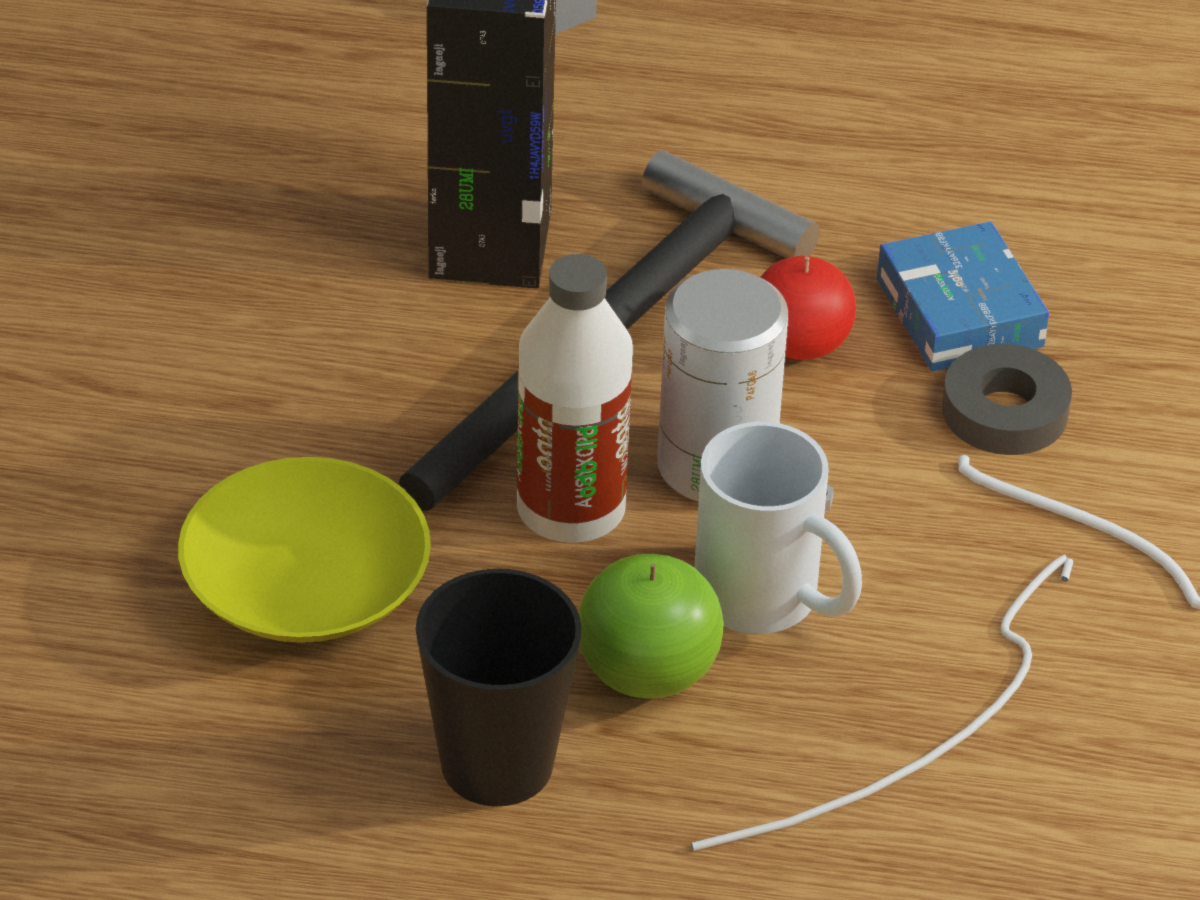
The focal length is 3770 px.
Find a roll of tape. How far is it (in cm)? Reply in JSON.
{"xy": [1002, 420], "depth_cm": 210.9}
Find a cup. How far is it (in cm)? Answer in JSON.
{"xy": [498, 647], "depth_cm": 192.8}
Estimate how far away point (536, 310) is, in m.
2.19
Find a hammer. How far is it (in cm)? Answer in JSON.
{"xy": [628, 300], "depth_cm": 216.7}
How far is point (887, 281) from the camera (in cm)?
220.2
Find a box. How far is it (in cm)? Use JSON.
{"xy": [961, 293], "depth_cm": 217.1}
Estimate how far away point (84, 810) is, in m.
1.91
